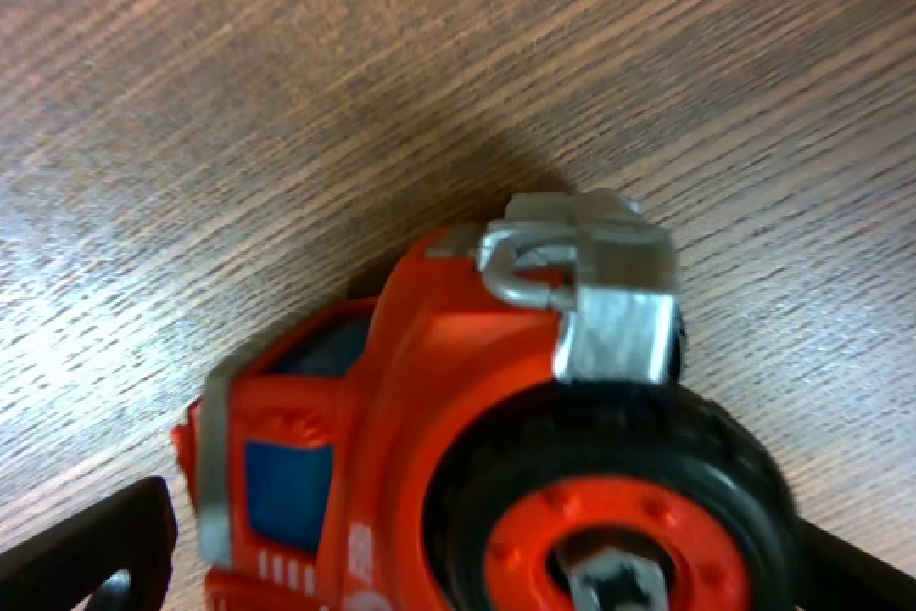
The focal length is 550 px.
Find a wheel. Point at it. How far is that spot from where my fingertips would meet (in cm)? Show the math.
Where the fingertips would meet: pixel (448, 505), depth: about 9.5 cm
Wheel: pixel (626, 460), depth: about 4.5 cm
Ahead = object depth - fingertip depth = 4.5 - 9.5 = -5.0 cm
Right of the fingertips: about 1.5 cm
Down from the fingertips: about -2.2 cm
Distance = sqrt(ahead^2 + right^2 + down^2) = sqrt((-5.0)^2 + 1.5^2 + (-2.2)^2) = 5.7 cm
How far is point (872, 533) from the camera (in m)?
0.129
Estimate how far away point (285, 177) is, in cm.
9.8
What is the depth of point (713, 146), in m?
0.099
